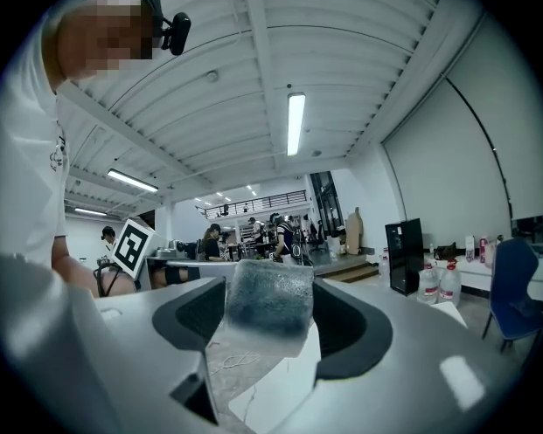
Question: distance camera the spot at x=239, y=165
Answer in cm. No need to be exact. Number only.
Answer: 301

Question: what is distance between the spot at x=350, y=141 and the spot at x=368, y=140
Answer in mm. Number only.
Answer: 456

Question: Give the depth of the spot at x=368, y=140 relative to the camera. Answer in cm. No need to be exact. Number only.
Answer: 219

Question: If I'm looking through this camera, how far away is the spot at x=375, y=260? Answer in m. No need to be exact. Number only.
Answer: 2.72

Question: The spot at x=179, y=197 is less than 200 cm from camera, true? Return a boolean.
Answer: False

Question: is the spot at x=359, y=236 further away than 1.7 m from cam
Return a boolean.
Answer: True

